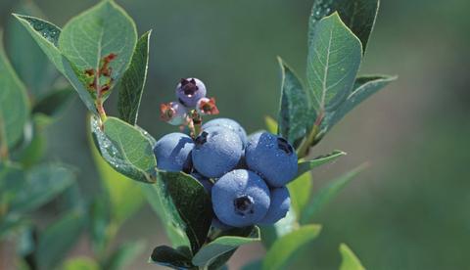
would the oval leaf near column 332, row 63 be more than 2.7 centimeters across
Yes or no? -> No
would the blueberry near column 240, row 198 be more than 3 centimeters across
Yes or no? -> No
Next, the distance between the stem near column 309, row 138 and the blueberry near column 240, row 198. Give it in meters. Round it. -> Straight line: 0.05 meters.
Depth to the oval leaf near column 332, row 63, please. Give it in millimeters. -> The camera is 325 millimeters from the oval leaf near column 332, row 63.
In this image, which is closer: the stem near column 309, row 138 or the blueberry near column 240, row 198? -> The closer one is the blueberry.
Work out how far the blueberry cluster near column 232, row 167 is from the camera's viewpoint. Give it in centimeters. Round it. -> Roughly 31 centimeters from the viewpoint.
